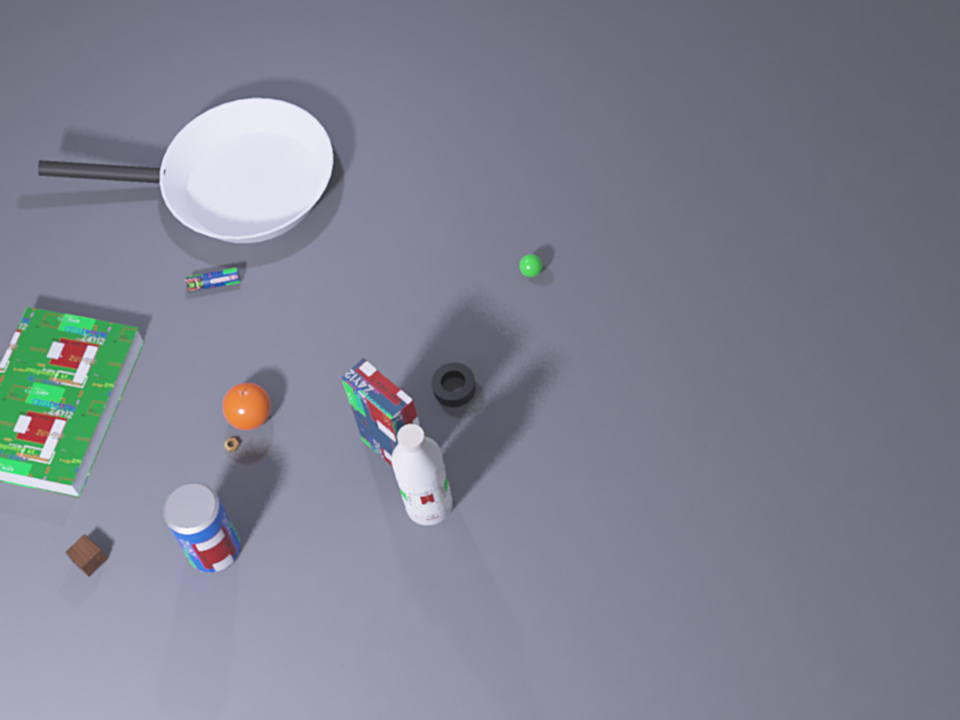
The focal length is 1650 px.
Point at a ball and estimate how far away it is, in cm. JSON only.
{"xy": [530, 265], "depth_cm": 216.0}
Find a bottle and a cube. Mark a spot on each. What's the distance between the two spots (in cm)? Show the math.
Bottle: pixel (421, 476), depth ≈ 190.5 cm
Cube: pixel (86, 555), depth ≈ 199.9 cm
Offset in the image plane ≈ 42.2 cm
Depth offset = 199.9 − 190.5 = 9.4 cm
Total distance = √(offset in the image plane² + depth offset²) = √(42.2² + 9.4²) = 43.2 cm
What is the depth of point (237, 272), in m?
2.209
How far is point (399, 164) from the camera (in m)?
2.299
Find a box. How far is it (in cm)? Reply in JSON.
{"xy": [378, 408], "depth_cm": 191.8}
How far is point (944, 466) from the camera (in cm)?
198.9
